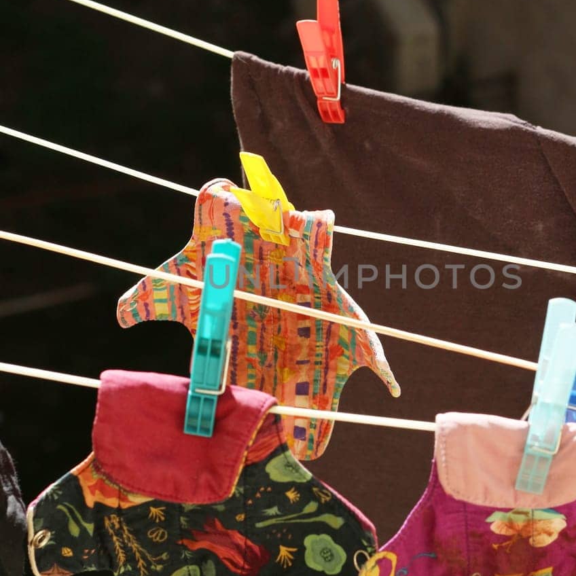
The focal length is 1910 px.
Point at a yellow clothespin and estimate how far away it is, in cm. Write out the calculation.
Location: (263, 198)
Opposite edges: (246, 153), (284, 245)
Apparent size = √((284 - 246)² + (245 - 153)²) = 100 px
Actual size ≈ 4.7 cm
Depth = focal length × actual size / apparent size = 1910 × 4.7 / 100 = 89.8 cm
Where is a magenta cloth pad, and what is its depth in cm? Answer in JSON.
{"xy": [530, 573], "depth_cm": 83.7}
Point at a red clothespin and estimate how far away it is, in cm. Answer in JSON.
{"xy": [325, 55], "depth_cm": 90.2}
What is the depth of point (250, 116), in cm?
95.3
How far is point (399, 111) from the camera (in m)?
0.927
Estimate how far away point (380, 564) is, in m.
0.812
